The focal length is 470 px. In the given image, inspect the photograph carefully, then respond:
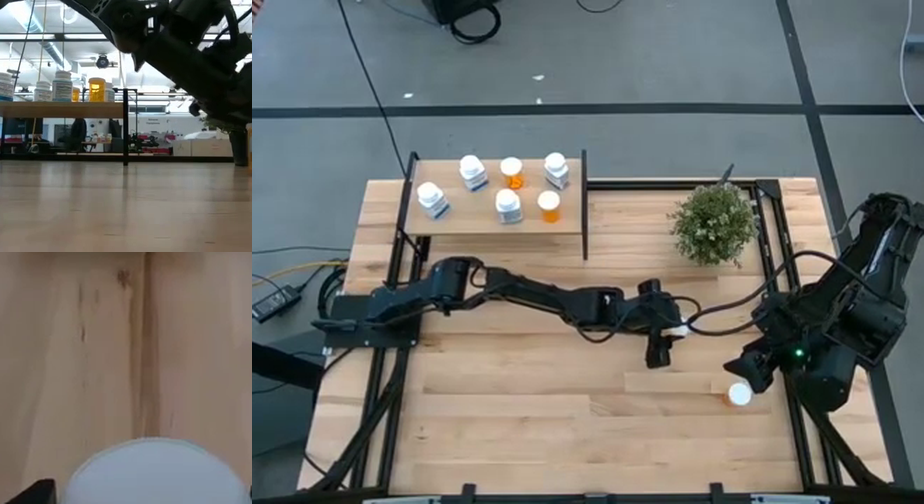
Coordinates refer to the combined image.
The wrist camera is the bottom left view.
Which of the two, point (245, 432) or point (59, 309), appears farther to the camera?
point (59, 309)

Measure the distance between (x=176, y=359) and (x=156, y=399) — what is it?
2.7 cm

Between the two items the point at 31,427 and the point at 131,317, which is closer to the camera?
the point at 31,427

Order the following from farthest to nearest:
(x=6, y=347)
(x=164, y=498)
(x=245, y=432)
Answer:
(x=6, y=347) → (x=245, y=432) → (x=164, y=498)

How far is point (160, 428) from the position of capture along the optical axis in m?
0.20

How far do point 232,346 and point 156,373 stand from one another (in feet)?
0.14

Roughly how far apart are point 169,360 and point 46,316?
7.2 centimetres

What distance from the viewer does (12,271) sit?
277 millimetres

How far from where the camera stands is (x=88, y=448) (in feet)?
0.65

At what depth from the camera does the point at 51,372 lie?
22.6 centimetres

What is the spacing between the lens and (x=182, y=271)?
0.27m

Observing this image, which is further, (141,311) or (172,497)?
(141,311)

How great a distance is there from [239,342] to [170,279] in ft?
0.19

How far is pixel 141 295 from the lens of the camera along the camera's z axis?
0.850 feet

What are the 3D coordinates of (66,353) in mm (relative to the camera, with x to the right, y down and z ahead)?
(-29, -12, 234)

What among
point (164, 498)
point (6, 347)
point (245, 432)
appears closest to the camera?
point (164, 498)

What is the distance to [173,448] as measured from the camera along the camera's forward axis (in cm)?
11.2

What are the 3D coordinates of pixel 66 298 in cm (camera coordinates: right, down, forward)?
(-3.3, -4.3, 26.0)

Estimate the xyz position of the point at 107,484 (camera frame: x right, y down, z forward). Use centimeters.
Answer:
(-0.4, 2.4, 10.5)

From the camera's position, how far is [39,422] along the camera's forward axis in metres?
0.21

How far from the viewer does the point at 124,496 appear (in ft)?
0.34

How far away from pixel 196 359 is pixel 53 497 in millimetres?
143

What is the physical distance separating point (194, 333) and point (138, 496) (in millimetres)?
149
